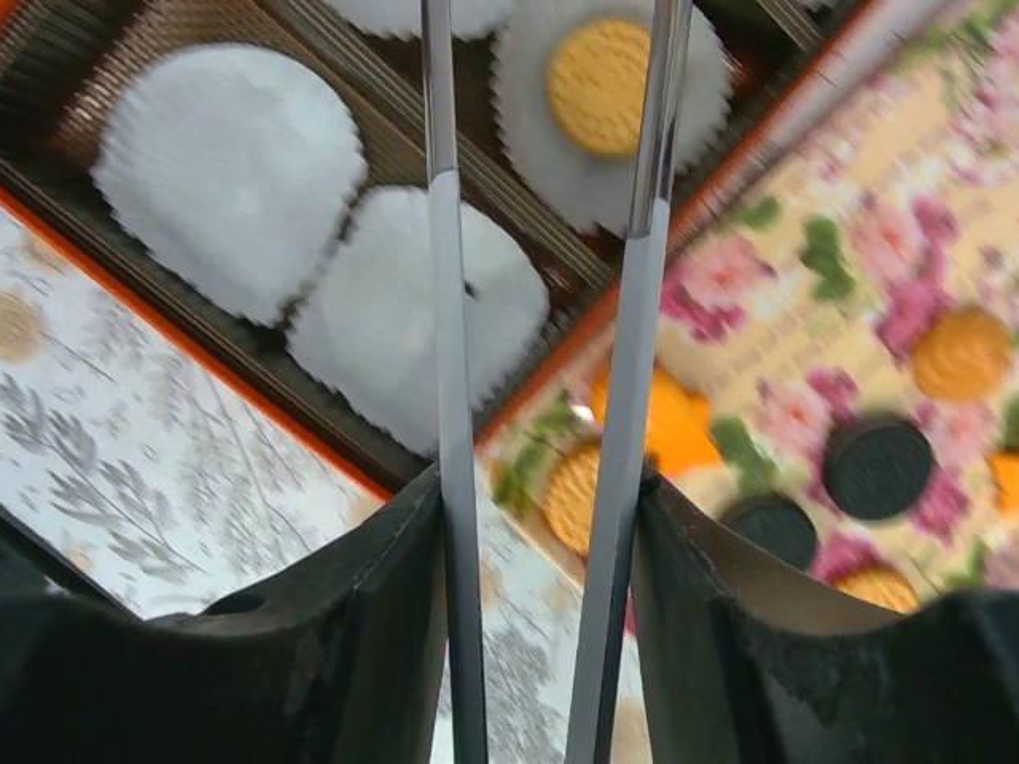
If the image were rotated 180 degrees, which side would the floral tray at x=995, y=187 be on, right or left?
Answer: left
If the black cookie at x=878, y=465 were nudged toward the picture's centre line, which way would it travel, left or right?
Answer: left
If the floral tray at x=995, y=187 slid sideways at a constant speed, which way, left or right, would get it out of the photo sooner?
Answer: right
